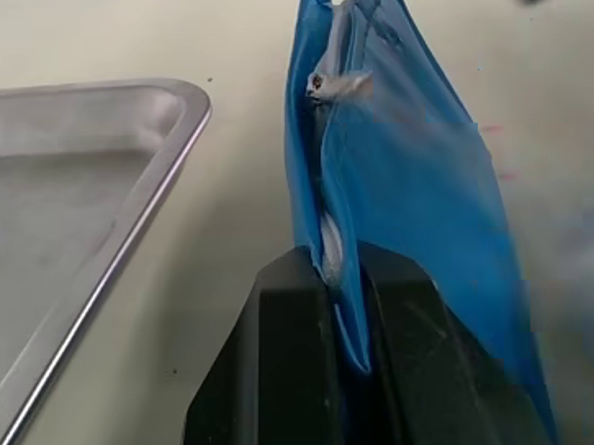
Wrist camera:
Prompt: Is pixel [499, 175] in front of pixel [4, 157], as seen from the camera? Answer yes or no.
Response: Yes

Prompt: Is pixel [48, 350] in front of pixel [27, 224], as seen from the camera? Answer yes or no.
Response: Yes

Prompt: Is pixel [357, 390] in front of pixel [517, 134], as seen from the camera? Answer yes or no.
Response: Yes

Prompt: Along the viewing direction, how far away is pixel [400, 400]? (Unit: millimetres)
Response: 62 millimeters

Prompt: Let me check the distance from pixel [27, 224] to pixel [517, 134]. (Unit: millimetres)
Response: 196 millimeters

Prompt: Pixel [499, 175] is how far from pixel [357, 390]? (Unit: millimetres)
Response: 168 millimeters

